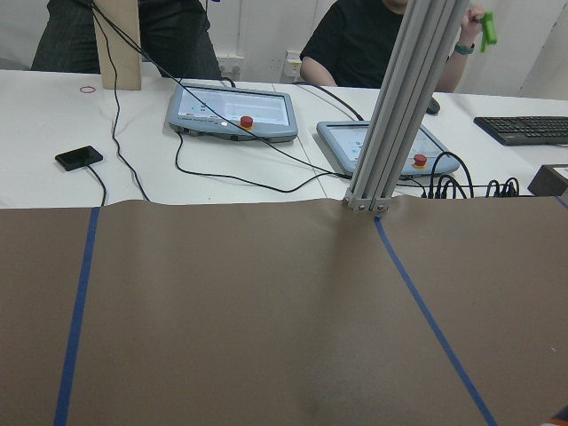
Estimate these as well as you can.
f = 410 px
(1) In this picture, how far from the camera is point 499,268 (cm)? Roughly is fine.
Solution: 59 centimeters
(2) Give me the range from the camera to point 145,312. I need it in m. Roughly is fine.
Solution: 0.45 meters
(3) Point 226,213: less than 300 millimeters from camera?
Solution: nope
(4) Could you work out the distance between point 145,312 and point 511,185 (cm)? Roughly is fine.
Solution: 75 centimeters
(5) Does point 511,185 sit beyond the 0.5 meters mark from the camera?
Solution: yep
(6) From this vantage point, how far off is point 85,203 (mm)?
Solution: 722 millimeters
